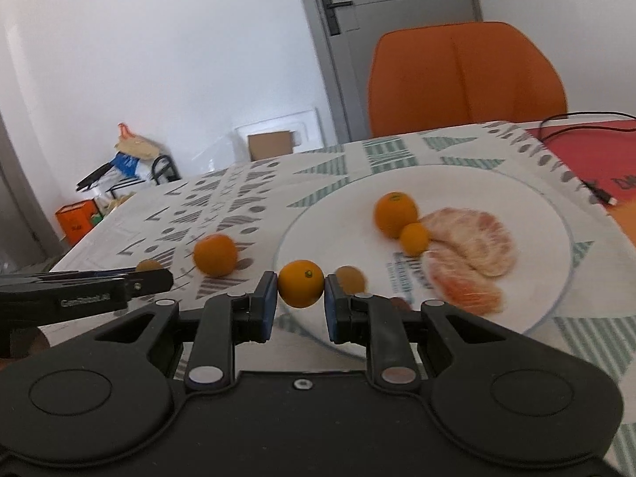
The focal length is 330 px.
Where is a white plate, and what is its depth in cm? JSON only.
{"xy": [336, 233], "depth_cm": 26.6}
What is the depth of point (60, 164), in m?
2.032
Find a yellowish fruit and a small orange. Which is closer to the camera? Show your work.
Yellowish fruit: at (299, 279), depth: about 12.8 cm
Small orange: at (216, 251), depth: about 27.6 cm
Compare the depths: 12.8 < 27.6
Closer to the camera: yellowish fruit
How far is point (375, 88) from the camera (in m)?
0.639
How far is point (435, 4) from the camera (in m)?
1.306
